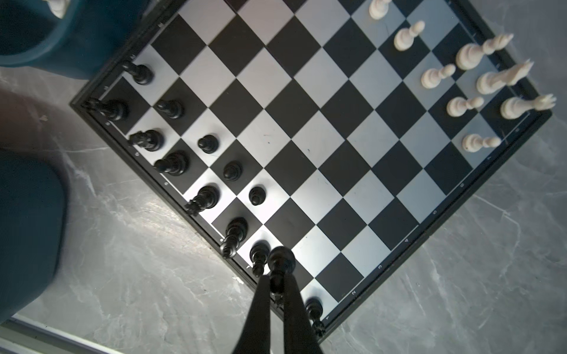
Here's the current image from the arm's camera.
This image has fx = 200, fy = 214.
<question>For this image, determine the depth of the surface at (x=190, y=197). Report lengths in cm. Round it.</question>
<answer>about 19cm</answer>
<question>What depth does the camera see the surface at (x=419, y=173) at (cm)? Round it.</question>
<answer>about 19cm</answer>
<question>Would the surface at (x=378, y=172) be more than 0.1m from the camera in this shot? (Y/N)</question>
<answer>Y</answer>
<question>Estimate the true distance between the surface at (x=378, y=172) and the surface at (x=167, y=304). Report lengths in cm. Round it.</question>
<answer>about 25cm</answer>
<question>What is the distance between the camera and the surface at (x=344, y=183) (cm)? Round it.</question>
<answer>about 19cm</answer>
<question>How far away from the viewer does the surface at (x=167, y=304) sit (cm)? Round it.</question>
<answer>about 22cm</answer>
